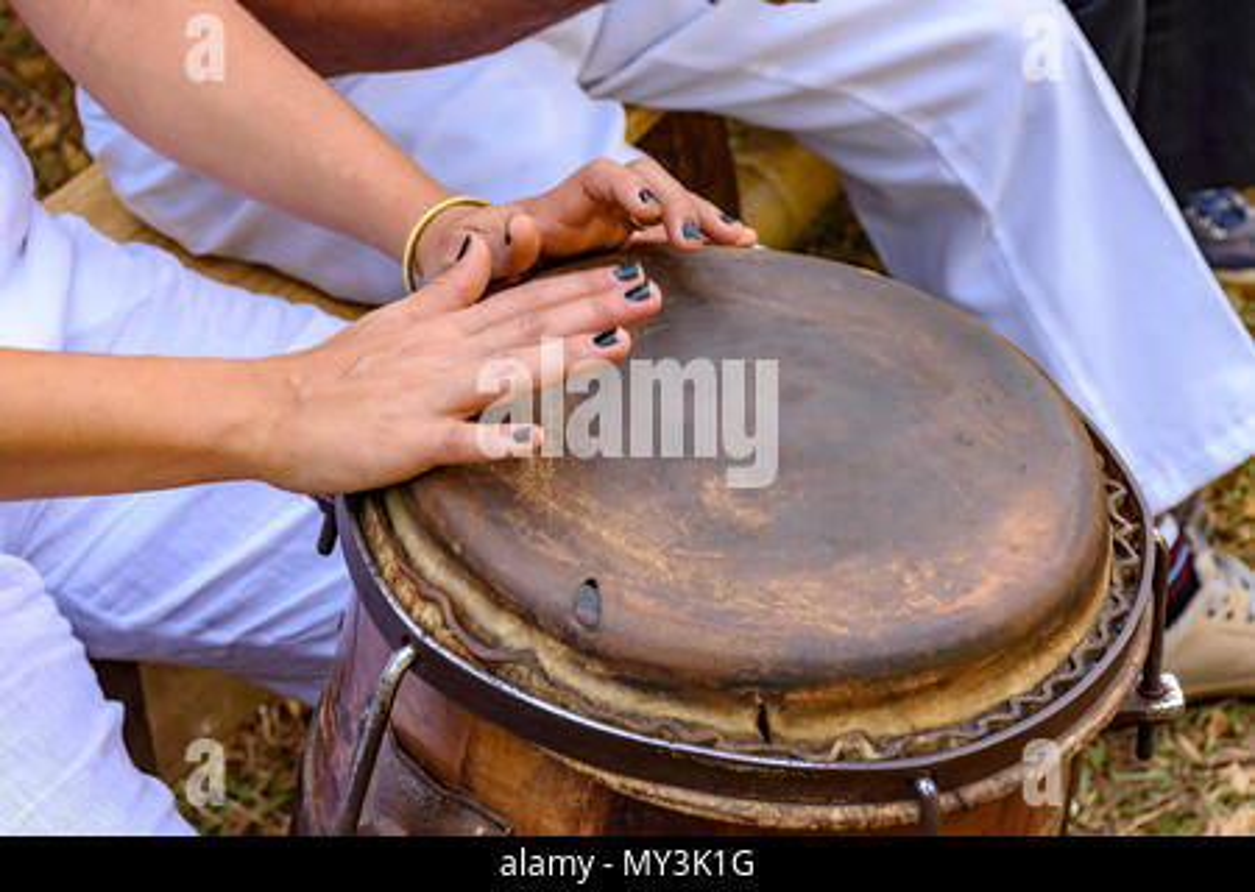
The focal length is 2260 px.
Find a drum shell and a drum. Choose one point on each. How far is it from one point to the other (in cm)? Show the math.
Drum shell: at (556, 784), depth ≈ 92.5 cm
Drum: at (751, 583), depth ≈ 89.6 cm
Gap in the image plane ≈ 11.5 cm
Depth gap = 92.5 − 89.6 = 2.9 cm
Total distance = √(gap in the image plane² + depth gap²) = √(11.5² + 2.9²) = 11.9 cm
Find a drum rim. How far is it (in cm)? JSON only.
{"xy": [729, 762], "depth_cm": 87.5}
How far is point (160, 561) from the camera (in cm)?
114.9
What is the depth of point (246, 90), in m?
1.141
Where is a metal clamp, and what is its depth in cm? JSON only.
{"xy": [1153, 675], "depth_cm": 101.4}
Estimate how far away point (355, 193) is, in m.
1.149
